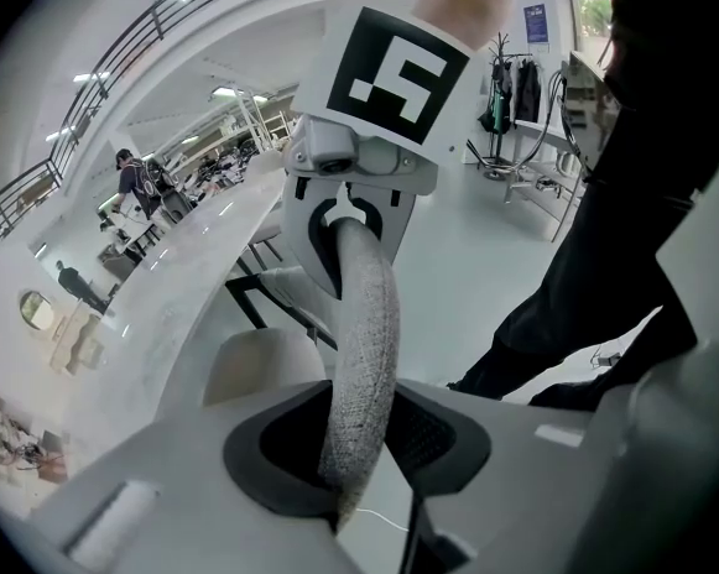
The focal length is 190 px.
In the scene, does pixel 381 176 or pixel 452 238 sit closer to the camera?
pixel 381 176

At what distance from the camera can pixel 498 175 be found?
172.1 centimetres

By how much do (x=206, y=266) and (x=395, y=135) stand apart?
1.084ft

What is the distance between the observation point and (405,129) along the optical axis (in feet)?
0.268

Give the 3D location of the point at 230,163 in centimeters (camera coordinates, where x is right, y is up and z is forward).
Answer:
(-165.4, 161.2, 187.2)

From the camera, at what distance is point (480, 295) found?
3.024ft

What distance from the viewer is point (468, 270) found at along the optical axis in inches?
40.87

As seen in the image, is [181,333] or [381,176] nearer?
[381,176]

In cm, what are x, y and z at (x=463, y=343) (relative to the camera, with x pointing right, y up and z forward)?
(49.1, -26.4, 80.0)

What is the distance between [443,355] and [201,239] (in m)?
0.980

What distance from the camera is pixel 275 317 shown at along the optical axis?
3.475ft

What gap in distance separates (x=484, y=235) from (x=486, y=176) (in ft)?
4.241

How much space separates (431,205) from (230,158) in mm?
2514

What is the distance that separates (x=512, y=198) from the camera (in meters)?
1.420

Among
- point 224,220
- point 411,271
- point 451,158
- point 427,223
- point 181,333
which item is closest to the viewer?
point 451,158

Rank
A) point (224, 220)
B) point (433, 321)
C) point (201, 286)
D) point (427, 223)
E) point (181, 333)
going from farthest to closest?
point (427, 223), point (433, 321), point (224, 220), point (201, 286), point (181, 333)

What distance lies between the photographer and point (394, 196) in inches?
5.24

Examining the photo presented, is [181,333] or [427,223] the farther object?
[427,223]

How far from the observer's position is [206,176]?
1902 millimetres

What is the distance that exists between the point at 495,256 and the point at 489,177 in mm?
1474

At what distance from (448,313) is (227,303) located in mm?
1515

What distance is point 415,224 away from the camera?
4.666 ft

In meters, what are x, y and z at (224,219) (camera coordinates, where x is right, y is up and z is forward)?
(-0.347, 0.176, 0.404)
